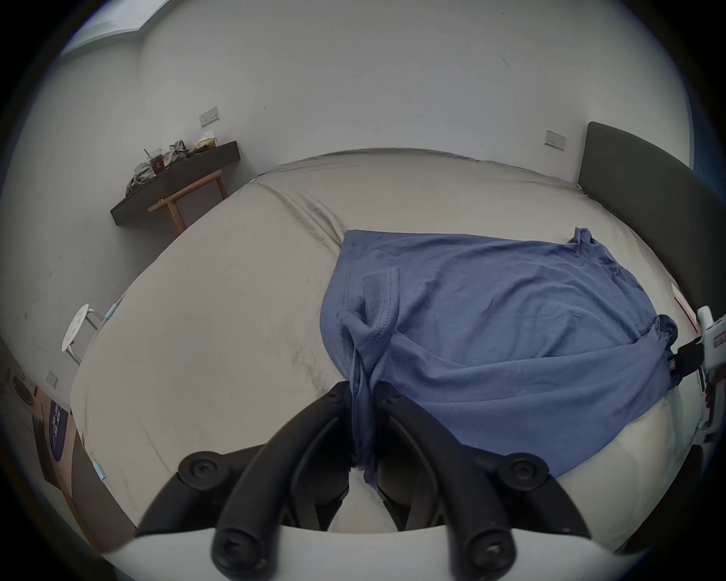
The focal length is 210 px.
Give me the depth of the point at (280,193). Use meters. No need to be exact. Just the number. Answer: 0.62
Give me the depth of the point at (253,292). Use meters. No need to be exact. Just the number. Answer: 0.30
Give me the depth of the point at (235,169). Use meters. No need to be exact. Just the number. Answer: 1.15
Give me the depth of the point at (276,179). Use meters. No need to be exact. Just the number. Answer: 0.81
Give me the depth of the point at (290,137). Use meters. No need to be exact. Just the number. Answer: 1.01
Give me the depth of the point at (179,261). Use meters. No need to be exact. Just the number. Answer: 0.41
